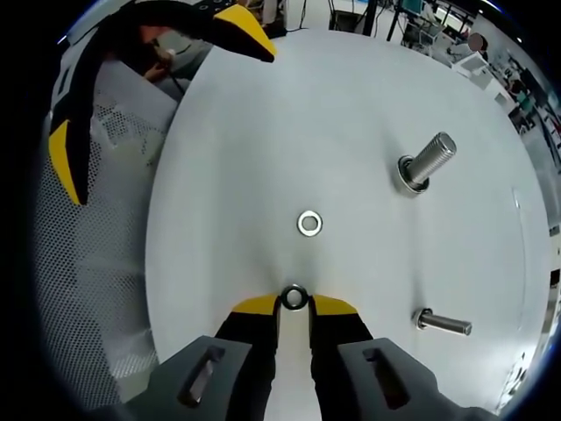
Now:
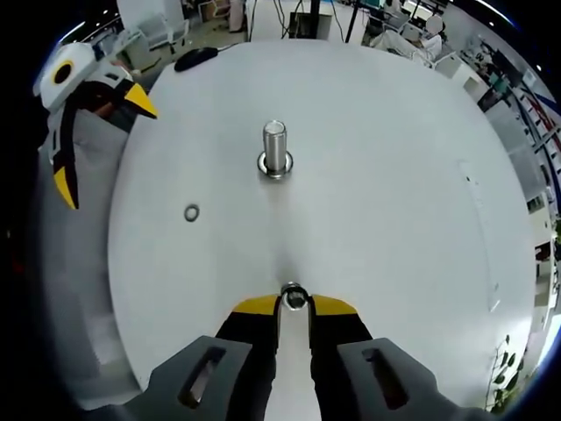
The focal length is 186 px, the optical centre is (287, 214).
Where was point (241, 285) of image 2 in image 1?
[373, 319]
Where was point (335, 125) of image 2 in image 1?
hidden
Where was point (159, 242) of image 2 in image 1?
[247, 262]
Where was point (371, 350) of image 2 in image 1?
on the gripper
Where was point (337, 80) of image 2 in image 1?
[424, 90]
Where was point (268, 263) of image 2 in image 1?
[403, 291]
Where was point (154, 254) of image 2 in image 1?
[238, 280]
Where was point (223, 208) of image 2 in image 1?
[354, 221]
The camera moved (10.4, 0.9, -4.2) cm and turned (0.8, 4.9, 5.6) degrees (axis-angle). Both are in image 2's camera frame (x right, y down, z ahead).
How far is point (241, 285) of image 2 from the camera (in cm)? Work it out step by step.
Same point in image 1: (373, 319)
Lens distortion: too large to triangulate
Estimated depth: about 15.9 cm
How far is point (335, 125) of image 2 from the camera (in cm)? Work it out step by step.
Same point in image 1: hidden, so can't triangulate
Estimated depth: about 22.1 cm
